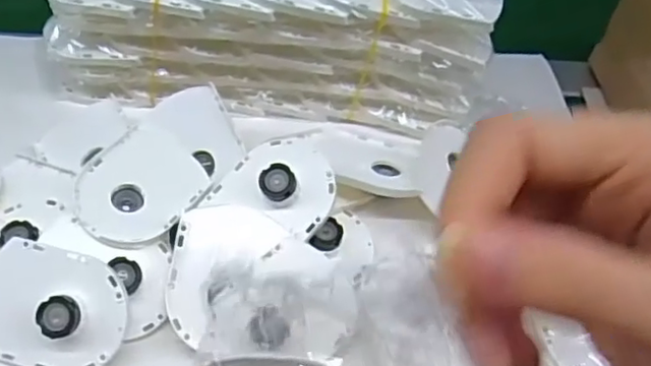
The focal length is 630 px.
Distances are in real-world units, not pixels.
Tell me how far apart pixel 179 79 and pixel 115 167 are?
0.086m

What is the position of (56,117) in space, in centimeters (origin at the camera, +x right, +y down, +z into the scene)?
(-17.9, -4.4, 39.5)

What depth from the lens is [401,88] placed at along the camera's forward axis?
1.320ft

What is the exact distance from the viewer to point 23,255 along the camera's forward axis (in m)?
0.296

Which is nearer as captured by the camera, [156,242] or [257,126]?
[156,242]

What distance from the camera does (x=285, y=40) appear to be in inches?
14.61

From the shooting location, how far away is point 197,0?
352 mm

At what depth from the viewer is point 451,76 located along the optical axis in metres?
0.401

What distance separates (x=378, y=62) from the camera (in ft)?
1.301

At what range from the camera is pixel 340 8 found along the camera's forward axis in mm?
357

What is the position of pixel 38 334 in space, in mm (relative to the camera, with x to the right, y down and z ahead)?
(-140, 74, 291)

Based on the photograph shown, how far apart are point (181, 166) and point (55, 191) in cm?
7.2

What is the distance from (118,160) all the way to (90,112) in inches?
2.84

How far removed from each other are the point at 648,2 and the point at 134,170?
0.332 metres

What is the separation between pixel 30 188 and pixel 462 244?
0.953 ft

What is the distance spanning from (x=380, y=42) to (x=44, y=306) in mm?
236

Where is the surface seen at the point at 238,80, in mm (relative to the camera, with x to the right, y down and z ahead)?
(-58, -67, 401)

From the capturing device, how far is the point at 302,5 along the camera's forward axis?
354 mm

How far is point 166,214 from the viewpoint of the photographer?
338 millimetres
